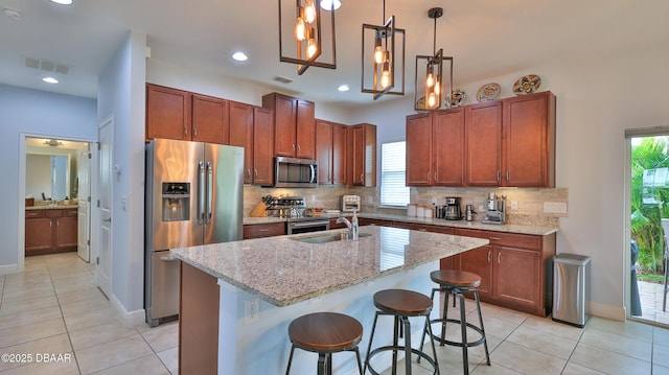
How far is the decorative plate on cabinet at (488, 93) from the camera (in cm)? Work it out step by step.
Opposite edges: (476, 92), (500, 92)
Physical span: about 30.7 cm
Apparent span = 500 - 476 = 24 px
Focal length: about 330 px
Distance = focal length * physical span / apparent span = 330 * 30.7 / 24 = 422.1 cm
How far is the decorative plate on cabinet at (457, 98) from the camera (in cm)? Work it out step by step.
Opposite edges: (447, 97), (466, 97)
Physical span: about 26.3 cm
Apparent span = 466 - 447 = 19 px
Distance = focal length * physical span / apparent span = 330 * 26.3 / 19 = 456.8 cm
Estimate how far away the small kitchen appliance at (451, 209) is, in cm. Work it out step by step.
Opposite edges: (453, 196), (453, 220)
Physical span: about 32.6 cm
Apparent span = 220 - 196 = 24 px
Distance = focal length * physical span / apparent span = 330 * 32.6 / 24 = 448.2 cm
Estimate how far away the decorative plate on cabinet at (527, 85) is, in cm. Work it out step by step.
Opposite edges: (512, 87), (541, 81)
Physical span: about 34.9 cm
Apparent span = sqrt((541 - 512)^2 + (87 - 81)^2) = 30 px
Distance = focal length * physical span / apparent span = 330 * 34.9 / 30 = 383.9 cm
